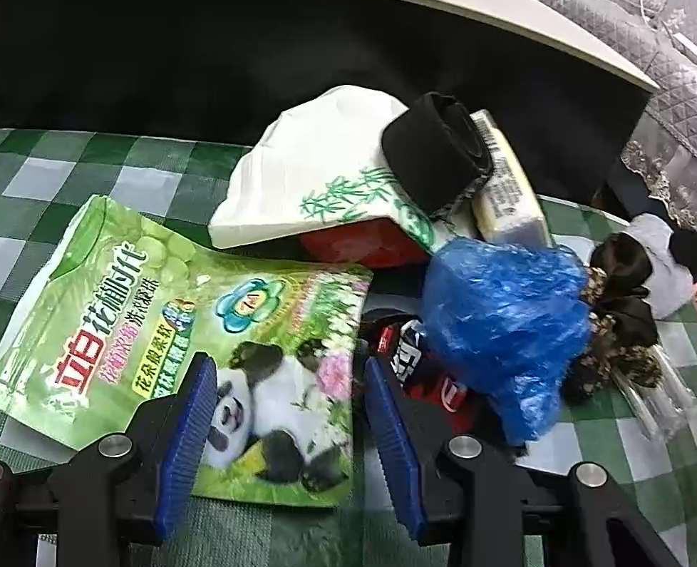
The picture puts the crumpled blue plastic bag @ x=506, y=315 at a depth of 11 cm.
Out of the red-and-black wrapper @ x=425, y=359 and the spot at x=9, y=75, closest to the camera is the red-and-black wrapper @ x=425, y=359.
Straight-line distance, the white tissue pack @ x=313, y=173 to the crumpled blue plastic bag @ x=506, y=315: 9 cm.
The flat green detergent pouch @ x=178, y=331 sits 14 cm from the camera.
The distance from the camera to the spot at x=7, y=117 is 19 cm.
The distance from the camera to the pale yellow carton @ x=502, y=194 comes out to 17 cm.
